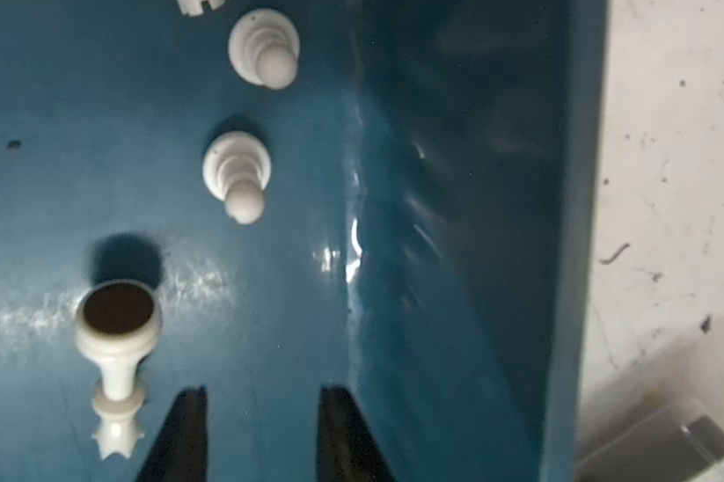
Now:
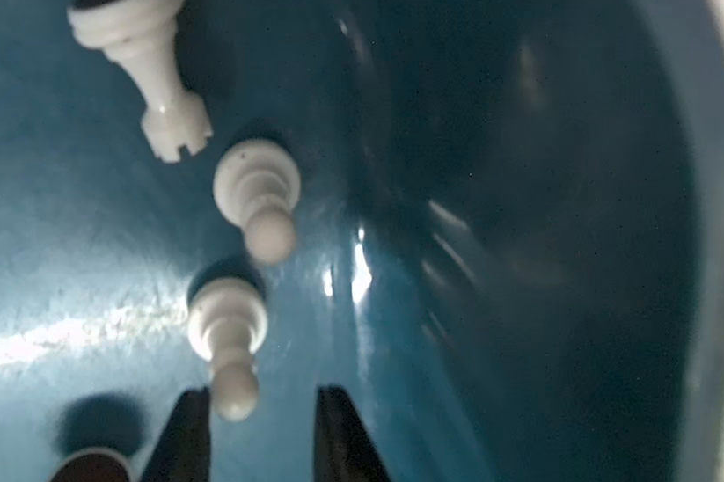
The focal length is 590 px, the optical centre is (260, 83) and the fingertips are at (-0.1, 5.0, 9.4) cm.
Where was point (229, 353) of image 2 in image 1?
[239, 175]
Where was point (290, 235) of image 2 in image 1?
[292, 73]
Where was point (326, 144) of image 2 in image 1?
[321, 15]
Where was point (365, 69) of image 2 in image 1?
out of view
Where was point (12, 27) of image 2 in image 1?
out of view
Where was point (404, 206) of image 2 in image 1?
[386, 66]
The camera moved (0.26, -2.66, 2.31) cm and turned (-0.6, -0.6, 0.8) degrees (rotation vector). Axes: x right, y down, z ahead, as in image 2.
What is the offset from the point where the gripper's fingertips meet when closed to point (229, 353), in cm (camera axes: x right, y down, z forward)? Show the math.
In image 1: (239, 175)
Lens distortion: small
With the camera's turn undone = (239, 175) rotated by (0.6, 0.6, -0.8) degrees = (246, 169)
Shift in y = 169 - 353 = -184 px
Pixels from centre = 169 - 83 = 86 px
Depth = (focal length · move down - pixels from centre · move ahead) / shift = (590 · (-2.66) - 86 · 2.31) / (-184) = (-1569.4 - 198.66) / (-184) = -1768.06 / (-184) = 9.6 cm
Right of the camera ≈ -0.5 cm
Down from the camera ≈ 4.1 cm
Offset = (right, down, depth) - fingertips = (-0.5, 4.1, 9.6) - (-0.1, 5.0, 9.4) = (-0.4, -0.9, 0.2) cm
Would closing now pinch that exact spot? maybe
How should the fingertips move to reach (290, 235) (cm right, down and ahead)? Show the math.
In image 1: (292, 73)
Lens distortion: small
With the camera's turn undone = (292, 73) rotated by (0.6, 0.6, -0.8) degrees = (298, 66)
Shift in y = 66 - 235 = -169 px
Pixels from centre = 66 - 83 = -17 px
Depth = (focal length · move down - pixels from centre · move ahead) / shift = (590 · (-2.66) - (-17) · 2.31) / (-169) = (-1569.4 - (-39.27)) / (-169) = -1530.13 / (-169) = 9.1 cm
Right of the camera = (x - centre x) · depth / focal length = (290 - 260) · 9.1 / 590 = 0.5 cm
Down from the camera = (y - centre y) · depth / focal length = (235 - 83) · 9.1 / 590 = 2.3 cm
Offset = (right, down, depth) - fingertips = (0.5, 2.3, 9.1) - (-0.1, 5.0, 9.4) = (0.6, -2.7, -0.3) cm
Would closing now pinch that exact spot? no
